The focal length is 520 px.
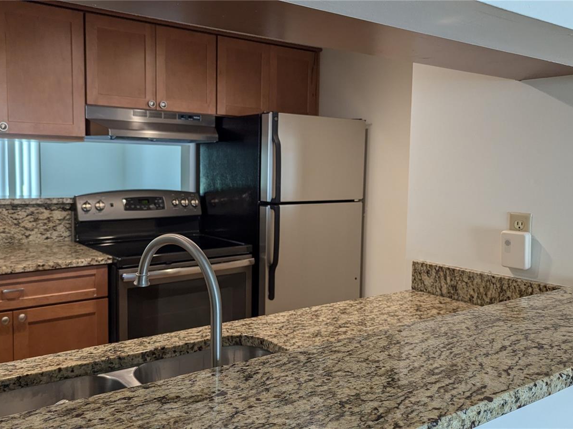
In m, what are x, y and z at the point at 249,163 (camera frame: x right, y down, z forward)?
(-0.21, -0.29, 2.97)

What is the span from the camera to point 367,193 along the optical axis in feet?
10.9

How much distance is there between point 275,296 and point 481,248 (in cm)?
149

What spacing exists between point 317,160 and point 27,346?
178 centimetres

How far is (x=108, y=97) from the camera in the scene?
8.80 ft

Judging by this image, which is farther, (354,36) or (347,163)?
(347,163)

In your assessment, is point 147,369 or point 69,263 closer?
point 147,369

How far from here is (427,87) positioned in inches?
70.7

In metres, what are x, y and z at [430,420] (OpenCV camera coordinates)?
(0.17, 0.25, 0.63)

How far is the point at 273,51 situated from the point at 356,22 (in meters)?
2.50

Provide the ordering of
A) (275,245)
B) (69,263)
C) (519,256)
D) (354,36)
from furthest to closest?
1. (275,245)
2. (69,263)
3. (519,256)
4. (354,36)

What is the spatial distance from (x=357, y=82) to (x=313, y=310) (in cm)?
211

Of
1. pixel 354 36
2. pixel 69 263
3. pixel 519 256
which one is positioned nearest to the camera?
pixel 354 36

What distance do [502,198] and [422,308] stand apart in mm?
406

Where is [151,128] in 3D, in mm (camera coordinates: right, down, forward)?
(-749, -476, 2846)

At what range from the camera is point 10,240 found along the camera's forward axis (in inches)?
107

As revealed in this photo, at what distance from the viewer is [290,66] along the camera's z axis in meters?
3.39

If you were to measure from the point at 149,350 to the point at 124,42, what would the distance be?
2040 mm

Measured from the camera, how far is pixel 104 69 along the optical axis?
2.66 metres

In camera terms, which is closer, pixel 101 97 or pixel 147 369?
pixel 147 369

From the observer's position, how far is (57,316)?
2318mm

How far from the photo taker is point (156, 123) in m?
2.88

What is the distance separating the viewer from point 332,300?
10.6 ft
